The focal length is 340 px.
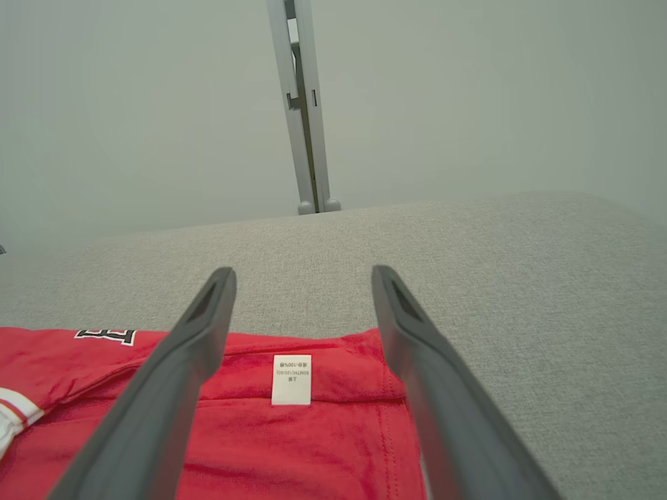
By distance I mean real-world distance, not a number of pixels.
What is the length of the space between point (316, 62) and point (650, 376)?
0.738 meters

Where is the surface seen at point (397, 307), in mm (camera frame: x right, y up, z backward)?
(17, -15, -93)

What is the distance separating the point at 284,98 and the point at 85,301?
0.605 m

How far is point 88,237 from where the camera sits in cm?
92.7

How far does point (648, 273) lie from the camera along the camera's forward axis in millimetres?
334

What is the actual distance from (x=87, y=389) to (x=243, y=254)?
22.0cm

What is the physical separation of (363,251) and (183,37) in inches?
26.12

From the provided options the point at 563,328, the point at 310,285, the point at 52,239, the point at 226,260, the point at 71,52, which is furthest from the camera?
the point at 52,239

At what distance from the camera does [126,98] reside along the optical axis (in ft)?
2.486

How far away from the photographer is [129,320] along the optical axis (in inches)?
12.82

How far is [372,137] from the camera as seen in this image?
81.6 cm

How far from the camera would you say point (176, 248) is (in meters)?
0.457

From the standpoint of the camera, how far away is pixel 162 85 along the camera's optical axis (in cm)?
74.7

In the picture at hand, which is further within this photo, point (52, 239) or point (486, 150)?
point (52, 239)

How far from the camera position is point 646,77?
0.737 meters

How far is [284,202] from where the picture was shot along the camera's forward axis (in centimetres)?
90.1

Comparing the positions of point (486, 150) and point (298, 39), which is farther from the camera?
point (486, 150)

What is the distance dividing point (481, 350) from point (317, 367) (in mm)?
126

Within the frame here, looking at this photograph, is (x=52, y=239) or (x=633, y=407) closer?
(x=633, y=407)

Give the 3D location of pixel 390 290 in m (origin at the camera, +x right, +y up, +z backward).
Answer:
(0.016, -0.012, -0.100)

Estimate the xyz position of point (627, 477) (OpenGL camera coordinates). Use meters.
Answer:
(0.159, -0.123, -0.197)

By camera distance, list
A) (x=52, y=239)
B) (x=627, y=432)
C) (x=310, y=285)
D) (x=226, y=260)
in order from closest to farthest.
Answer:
(x=627, y=432), (x=310, y=285), (x=226, y=260), (x=52, y=239)

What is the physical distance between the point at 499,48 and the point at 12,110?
1.139 m
